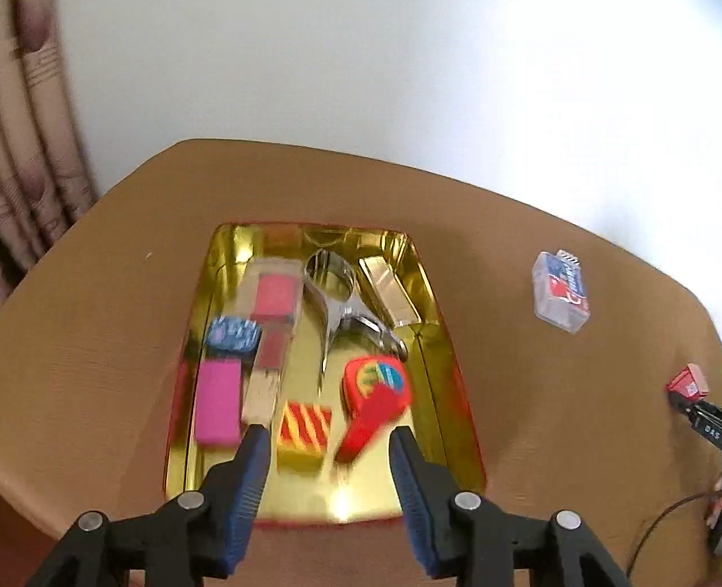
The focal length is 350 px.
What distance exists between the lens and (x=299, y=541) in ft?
0.54

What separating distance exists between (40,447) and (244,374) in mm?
179

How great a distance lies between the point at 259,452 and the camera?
93mm

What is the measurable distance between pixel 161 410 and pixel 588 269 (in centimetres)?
53.3

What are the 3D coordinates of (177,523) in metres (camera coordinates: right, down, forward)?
(-0.040, 0.050, 0.057)

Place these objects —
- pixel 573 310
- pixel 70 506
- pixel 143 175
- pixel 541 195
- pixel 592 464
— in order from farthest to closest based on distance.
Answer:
pixel 541 195
pixel 143 175
pixel 573 310
pixel 592 464
pixel 70 506

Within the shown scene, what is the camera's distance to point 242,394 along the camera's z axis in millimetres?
206

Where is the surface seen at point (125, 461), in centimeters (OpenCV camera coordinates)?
(-15.5, 10.8, 17.3)

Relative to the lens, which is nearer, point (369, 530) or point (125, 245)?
point (369, 530)

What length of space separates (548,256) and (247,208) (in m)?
0.35

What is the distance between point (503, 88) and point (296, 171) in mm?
328

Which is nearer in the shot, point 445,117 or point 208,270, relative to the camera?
point 208,270

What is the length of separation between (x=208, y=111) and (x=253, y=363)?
501mm

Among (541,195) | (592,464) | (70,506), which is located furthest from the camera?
(541,195)

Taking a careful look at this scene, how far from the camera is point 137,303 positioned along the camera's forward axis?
0.26 meters

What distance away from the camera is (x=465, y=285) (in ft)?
1.13

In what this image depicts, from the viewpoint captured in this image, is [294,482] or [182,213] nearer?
[294,482]

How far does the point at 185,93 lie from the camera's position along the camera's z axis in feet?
1.57

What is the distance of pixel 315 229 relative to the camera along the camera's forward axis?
11.57 inches

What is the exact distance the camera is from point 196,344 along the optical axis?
8.43 inches

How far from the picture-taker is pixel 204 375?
203 millimetres

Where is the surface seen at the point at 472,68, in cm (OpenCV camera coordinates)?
(16.4, -32.4, 40.6)

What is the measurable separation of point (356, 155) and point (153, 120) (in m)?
0.39
